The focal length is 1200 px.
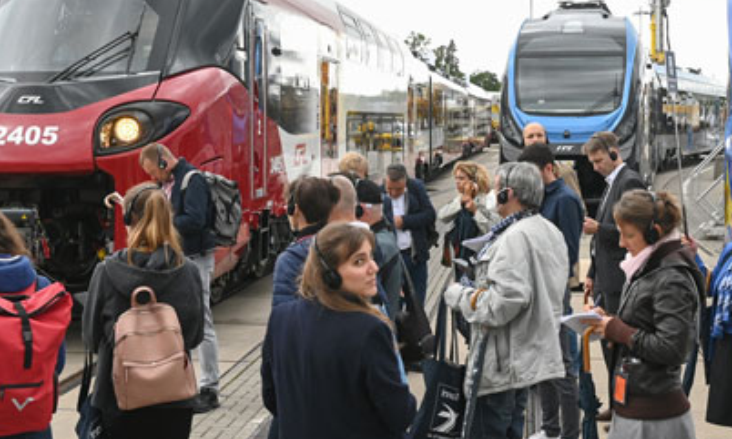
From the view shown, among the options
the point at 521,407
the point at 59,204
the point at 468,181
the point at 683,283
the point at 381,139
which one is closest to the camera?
the point at 683,283

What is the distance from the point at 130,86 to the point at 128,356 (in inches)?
240

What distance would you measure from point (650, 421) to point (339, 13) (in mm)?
14969

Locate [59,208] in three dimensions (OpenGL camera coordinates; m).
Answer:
(-2.65, 0.09, -10.55)

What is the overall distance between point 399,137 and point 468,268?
63.7ft

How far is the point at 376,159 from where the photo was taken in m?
22.2

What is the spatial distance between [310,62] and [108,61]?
5191 mm

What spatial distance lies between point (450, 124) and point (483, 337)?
35.9 metres

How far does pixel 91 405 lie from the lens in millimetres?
4787

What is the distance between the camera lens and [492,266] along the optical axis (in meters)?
5.25

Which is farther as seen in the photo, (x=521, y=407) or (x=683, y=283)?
(x=521, y=407)

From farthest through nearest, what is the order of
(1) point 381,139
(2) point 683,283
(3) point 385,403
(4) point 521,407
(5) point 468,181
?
(1) point 381,139 → (5) point 468,181 → (4) point 521,407 → (2) point 683,283 → (3) point 385,403

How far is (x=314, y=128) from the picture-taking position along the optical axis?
51.7 ft

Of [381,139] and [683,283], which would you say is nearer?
[683,283]

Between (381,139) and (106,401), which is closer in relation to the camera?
(106,401)

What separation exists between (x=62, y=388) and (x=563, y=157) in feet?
42.0

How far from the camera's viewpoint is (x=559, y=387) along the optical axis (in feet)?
23.3

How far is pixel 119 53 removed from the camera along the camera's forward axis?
10715mm

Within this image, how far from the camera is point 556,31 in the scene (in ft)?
69.6

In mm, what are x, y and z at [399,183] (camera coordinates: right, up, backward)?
(279, 300, -9931)

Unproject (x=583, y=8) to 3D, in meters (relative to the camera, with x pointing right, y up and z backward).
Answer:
(4.74, 4.60, -26.10)

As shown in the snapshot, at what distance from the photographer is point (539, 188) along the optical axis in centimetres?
552

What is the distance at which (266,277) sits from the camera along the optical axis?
15.6 meters
